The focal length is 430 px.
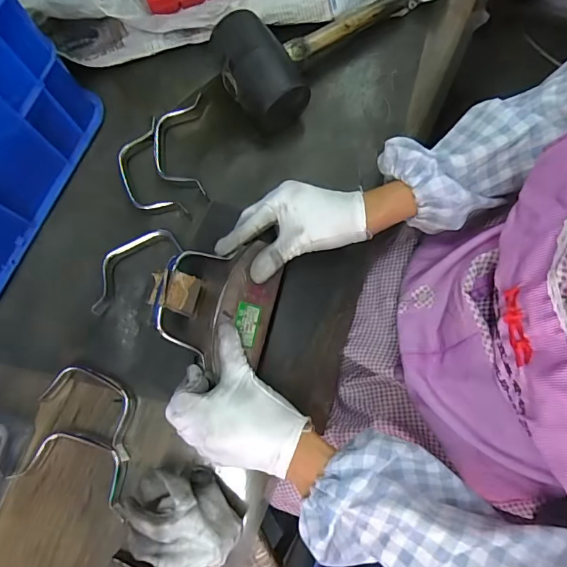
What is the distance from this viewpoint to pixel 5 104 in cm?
38.1

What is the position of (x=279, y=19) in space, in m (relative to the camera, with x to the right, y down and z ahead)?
(-0.005, -0.308, 0.497)

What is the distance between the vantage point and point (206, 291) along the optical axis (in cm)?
39.9

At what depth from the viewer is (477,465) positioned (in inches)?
15.86

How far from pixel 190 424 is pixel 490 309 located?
27.8 centimetres

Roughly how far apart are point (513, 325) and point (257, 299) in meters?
0.211

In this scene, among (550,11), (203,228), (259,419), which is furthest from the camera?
(550,11)

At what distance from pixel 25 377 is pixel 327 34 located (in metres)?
0.499

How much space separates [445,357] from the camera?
397 mm

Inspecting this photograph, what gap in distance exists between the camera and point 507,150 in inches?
14.19

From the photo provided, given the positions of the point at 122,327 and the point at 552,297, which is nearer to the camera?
the point at 552,297

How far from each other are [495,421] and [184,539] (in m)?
0.284

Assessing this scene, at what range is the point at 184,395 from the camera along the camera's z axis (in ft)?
1.157

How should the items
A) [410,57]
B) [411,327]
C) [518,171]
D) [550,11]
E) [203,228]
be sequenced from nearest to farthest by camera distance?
1. [518,171]
2. [411,327]
3. [203,228]
4. [410,57]
5. [550,11]

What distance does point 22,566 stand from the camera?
406 mm

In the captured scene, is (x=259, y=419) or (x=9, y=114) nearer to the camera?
(x=259, y=419)

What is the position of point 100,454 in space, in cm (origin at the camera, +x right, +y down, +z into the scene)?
(-18.3, 17.2, 42.7)

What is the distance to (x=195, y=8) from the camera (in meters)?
0.533

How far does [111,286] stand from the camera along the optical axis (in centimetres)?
45.4

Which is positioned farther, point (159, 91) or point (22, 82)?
point (159, 91)

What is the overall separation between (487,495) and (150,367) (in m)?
0.351

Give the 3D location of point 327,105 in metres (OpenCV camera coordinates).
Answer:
(0.051, -0.208, 0.497)

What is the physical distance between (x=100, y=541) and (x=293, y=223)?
351 mm
